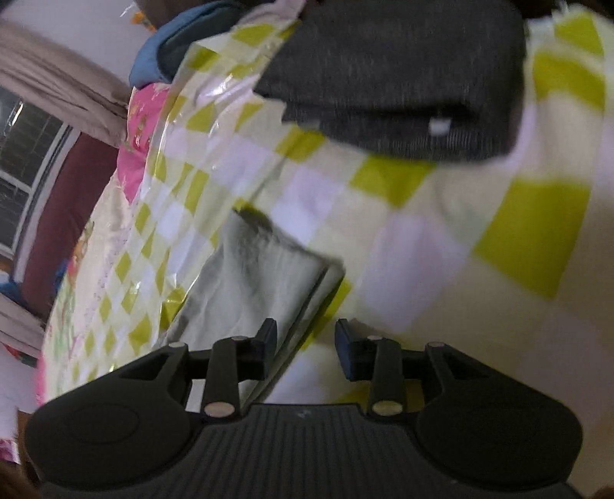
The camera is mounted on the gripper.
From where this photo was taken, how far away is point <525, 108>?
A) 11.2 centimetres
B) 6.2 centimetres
A
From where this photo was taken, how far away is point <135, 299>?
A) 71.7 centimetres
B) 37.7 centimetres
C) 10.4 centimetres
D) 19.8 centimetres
B
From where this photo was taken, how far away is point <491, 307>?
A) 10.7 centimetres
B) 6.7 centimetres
A
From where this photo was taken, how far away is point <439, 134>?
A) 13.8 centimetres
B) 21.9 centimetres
A
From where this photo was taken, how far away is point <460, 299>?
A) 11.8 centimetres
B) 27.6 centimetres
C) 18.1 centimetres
A
